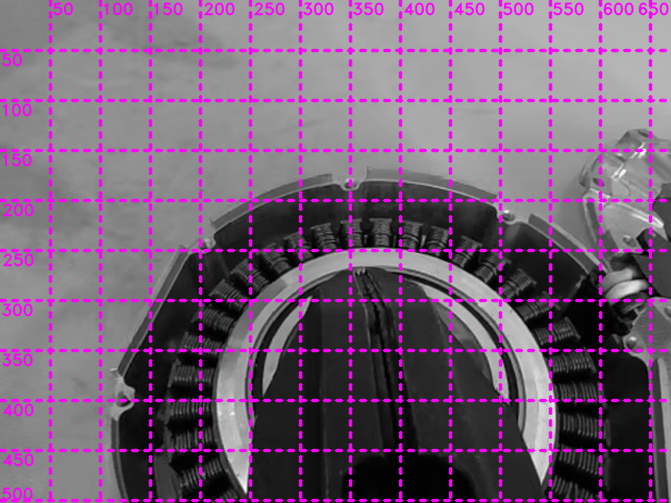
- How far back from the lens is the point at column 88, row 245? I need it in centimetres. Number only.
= 15.3
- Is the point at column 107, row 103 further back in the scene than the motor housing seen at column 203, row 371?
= Yes.
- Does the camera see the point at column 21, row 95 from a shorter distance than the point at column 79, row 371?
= No.
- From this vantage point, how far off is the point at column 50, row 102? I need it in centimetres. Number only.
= 19.0
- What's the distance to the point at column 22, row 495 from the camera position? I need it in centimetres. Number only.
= 11.4
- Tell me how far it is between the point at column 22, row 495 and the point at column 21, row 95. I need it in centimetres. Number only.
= 14.1
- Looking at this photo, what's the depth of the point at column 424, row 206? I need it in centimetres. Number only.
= 12.3
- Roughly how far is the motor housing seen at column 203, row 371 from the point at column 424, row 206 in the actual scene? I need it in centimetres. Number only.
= 5.8
